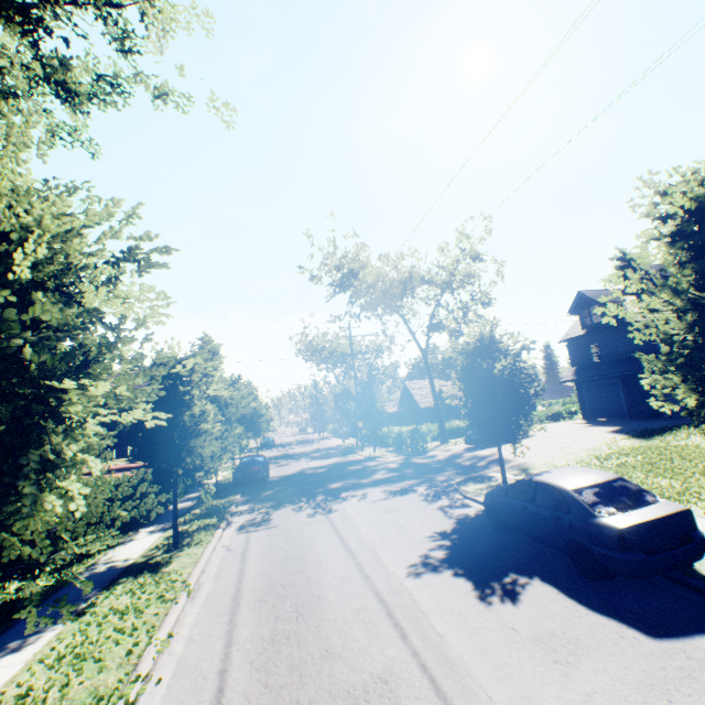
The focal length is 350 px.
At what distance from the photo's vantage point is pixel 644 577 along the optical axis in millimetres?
5883

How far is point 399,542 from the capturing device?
30.9 feet

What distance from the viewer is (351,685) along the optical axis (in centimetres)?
462

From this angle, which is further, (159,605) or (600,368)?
(600,368)

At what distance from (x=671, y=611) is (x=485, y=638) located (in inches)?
116

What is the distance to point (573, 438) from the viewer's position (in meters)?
20.9

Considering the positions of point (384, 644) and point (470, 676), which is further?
point (384, 644)

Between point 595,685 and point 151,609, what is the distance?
24.8ft

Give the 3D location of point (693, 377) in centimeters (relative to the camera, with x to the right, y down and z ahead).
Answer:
(564, 41, 584)

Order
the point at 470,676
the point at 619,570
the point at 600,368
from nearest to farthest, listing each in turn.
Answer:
the point at 470,676, the point at 619,570, the point at 600,368

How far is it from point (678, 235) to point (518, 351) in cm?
735

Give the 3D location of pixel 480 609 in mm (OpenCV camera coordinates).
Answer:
(2179, 4367, 5984)

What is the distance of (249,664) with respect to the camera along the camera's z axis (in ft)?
17.2

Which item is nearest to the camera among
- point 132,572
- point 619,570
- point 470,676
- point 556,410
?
point 470,676

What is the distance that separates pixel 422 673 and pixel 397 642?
740 millimetres

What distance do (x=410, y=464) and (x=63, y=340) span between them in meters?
21.1

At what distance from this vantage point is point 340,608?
256 inches

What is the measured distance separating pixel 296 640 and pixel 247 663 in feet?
2.61

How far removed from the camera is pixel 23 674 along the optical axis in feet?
17.8

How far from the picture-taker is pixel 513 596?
627cm

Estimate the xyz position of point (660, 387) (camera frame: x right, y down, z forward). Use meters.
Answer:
(5.22, 0.59, 5.97)

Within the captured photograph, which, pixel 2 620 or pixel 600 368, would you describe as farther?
pixel 600 368

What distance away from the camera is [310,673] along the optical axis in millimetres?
4926
